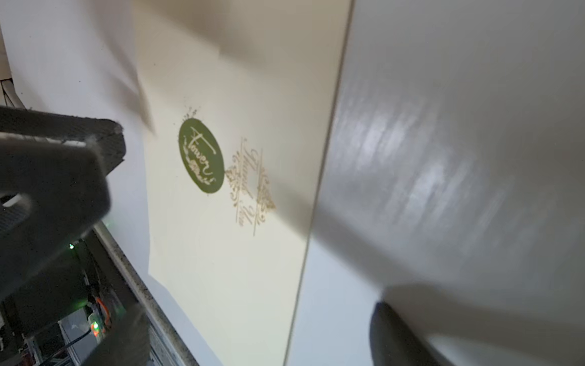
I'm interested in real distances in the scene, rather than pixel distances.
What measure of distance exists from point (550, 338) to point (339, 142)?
5.7 centimetres

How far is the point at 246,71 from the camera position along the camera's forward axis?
0.106 m

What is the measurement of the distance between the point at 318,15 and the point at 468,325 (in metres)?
0.078

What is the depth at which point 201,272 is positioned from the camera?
0.174 metres

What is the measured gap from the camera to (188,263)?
0.599 feet

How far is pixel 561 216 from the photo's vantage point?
0.069 meters

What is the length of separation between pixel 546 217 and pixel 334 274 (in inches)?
2.29

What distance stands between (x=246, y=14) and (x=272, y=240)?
73 millimetres

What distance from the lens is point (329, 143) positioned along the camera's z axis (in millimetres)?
96

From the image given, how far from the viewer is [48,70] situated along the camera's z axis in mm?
257

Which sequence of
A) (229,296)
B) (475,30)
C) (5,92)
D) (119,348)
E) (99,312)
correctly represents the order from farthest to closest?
1. (5,92)
2. (99,312)
3. (229,296)
4. (119,348)
5. (475,30)

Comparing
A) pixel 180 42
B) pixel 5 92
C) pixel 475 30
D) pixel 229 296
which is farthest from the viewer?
pixel 5 92

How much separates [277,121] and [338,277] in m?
0.049

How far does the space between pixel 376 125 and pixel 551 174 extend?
0.034m

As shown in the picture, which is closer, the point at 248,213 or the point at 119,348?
the point at 119,348

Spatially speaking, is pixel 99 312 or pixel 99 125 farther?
pixel 99 312

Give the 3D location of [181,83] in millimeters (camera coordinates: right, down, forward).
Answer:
(-46, -39, 133)

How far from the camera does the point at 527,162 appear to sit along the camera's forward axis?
69 millimetres

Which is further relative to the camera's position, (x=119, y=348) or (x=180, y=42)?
(x=180, y=42)

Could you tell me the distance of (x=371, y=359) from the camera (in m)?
0.115

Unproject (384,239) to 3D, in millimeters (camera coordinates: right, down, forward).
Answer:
(24, 13, 96)

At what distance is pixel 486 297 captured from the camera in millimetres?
84

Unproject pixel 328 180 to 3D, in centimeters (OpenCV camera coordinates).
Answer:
(1.0, -0.1, 10.1)
